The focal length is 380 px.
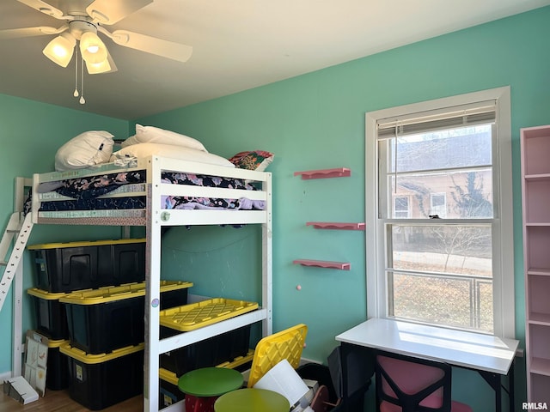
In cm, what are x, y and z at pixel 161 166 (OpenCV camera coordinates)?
(-62, -21, 207)

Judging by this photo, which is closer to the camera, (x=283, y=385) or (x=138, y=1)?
(x=138, y=1)

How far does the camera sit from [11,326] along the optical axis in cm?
314

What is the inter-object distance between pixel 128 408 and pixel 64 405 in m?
0.47

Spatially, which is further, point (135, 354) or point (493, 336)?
point (135, 354)

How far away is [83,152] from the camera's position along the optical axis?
8.12ft

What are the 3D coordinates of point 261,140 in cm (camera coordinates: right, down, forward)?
(-11, -53, 303)

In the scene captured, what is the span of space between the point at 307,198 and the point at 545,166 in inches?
55.7

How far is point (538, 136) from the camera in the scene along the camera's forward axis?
1.90m

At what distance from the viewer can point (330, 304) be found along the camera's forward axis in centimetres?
259

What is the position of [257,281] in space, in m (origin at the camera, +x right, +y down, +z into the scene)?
(-0.14, 0.59, 2.98)

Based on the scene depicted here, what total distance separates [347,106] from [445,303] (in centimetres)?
140

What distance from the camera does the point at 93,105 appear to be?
11.4 ft

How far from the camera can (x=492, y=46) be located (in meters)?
2.06

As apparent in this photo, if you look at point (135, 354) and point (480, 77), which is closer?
point (480, 77)

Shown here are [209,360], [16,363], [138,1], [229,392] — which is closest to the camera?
[138,1]

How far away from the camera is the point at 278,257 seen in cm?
287

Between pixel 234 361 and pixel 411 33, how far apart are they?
2.40m

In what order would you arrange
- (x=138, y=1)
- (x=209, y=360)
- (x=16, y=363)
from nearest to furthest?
(x=138, y=1) → (x=209, y=360) → (x=16, y=363)

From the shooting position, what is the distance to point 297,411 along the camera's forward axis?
2.06 meters

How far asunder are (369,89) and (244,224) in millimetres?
1269

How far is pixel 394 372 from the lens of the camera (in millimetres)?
1844

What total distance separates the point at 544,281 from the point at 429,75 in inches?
50.8
